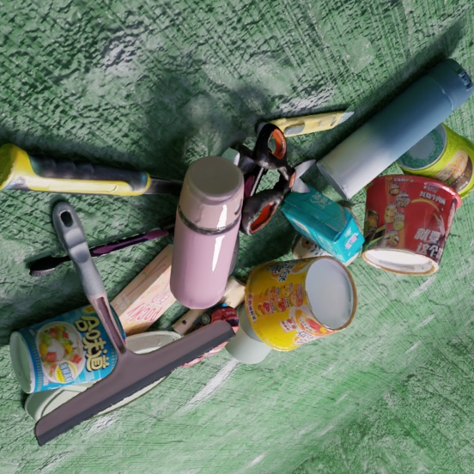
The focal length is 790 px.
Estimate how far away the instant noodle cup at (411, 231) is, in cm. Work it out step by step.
Opposite edges: (411, 175), (411, 275)
Real size parallel to the image plane ~ 14.2 cm
Size in pixels = 275 - 175 = 100 px
Depth = focal length * real size / size in pixels = 790 * 14.2 / 100 = 112.2 cm
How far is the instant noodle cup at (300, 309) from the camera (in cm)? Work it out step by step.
Opposite edges: (244, 303), (357, 303)
Real size parallel to the image plane ~ 16.2 cm
Size in pixels = 357 - 244 = 113 px
Depth = focal length * real size / size in pixels = 790 * 16.2 / 113 = 113.3 cm
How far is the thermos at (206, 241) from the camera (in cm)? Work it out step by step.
Opposite edges: (216, 156), (196, 309)
Real size parallel to the image plane ~ 16.2 cm
Size in pixels = sqrt((216 - 196)**2 + (309 - 156)**2) = 154 px
Depth = focal length * real size / size in pixels = 790 * 16.2 / 154 = 83.1 cm
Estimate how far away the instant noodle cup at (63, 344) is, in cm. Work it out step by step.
Opposite edges: (13, 370), (108, 336)
Real size parallel to the image plane ~ 11.4 cm
Size in pixels = sqrt((108 - 13)**2 + (370 - 336)**2) = 101 px
Depth = focal length * real size / size in pixels = 790 * 11.4 / 101 = 89.2 cm
